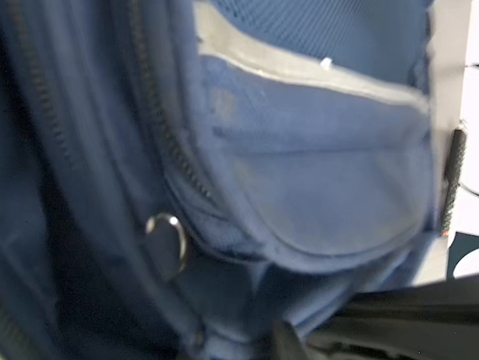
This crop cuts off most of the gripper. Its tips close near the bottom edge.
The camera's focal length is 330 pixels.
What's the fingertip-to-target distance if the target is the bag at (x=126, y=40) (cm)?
Roughly 8.0 cm

